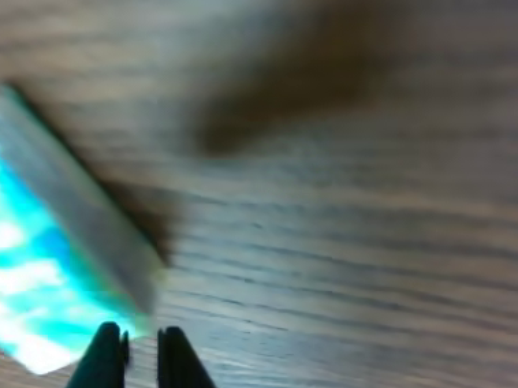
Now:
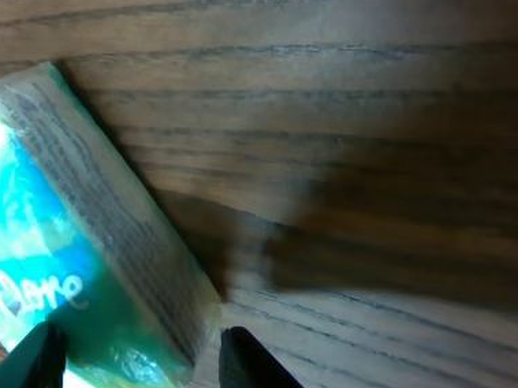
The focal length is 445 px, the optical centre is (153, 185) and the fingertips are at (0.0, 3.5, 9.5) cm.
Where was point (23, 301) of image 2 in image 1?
[4, 287]
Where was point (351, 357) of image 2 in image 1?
[266, 293]
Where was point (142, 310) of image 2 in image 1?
[106, 278]
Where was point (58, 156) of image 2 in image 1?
[26, 163]
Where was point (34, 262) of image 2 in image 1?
[12, 253]
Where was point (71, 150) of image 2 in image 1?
[35, 157]
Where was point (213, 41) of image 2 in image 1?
[145, 59]
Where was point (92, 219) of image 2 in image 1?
[60, 211]
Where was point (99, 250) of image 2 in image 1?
[68, 236]
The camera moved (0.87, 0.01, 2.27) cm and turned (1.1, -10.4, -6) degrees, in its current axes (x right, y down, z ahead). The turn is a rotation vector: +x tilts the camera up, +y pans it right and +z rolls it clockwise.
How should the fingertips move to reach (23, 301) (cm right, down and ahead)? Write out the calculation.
Match in image 1: (4, 287)
Lens distortion: small
Without the rotation = (4, 287) rotated by (-1.1, 10.4, 6) degrees = (79, 280)
Disparity in x = 79 − 23 = 56 px
Pixels from centre = 79 − 153 = -74 px
Depth = (focal length × move right − pixels from centre × move ahead) ÷ disparity = (445 × 0.87 − (-74) × 2.27) ÷ 56 = (387.15 − (-167.98)) ÷ 56 = 555.13 ÷ 56 = 9.9 cm
Right of the camera = (x − centre x) × depth ÷ focal length = (23 − 153) × 9.9 ÷ 445 = -2.9 cm
Down from the camera = (y − centre y) × depth ÷ focal length = (301 − 185) × 9.9 ÷ 445 = 2.6 cm
From the fingertips = (right, down, depth) − fingertips = (-2.9, 2.6, 9.9) − (0.0, 3.5, 9.5) = (-2.9, -0.9, 0.4) cm
Between the fingers? maybe
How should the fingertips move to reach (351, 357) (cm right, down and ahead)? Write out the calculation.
Match in image 1: (266, 293)
Lens distortion: small
Without the rotation = (266, 293) rotated by (-1.1, 10.4, 6) degrees = (344, 326)
Disparity in y = 326 − 357 = -31 px
Pixels from centre = 326 − 185 = 141 px
Depth = (focal length × move down − pixels from centre × move ahead) ÷ disparity = (445 × 0.01 − 141 × 2.27) ÷ (-31) = (4.45 − 320.07) ÷ (-31) = -315.62 ÷ (-31) = 10.2 cm
Right of the camera = (x − centre x) × depth ÷ focal length = (351 − 153) × 10.2 ÷ 445 = 4.5 cm
Down from the camera = (y − centre y) × depth ÷ focal length = (357 − 185) × 10.2 ÷ 445 = 3.9 cm
From the fingertips = (right, down, depth) − fingertips = (4.5, 3.9, 10.2) − (0.0, 3.5, 9.5) = (4.5, 0.4, 0.7) cm
Between the fingers? maybe
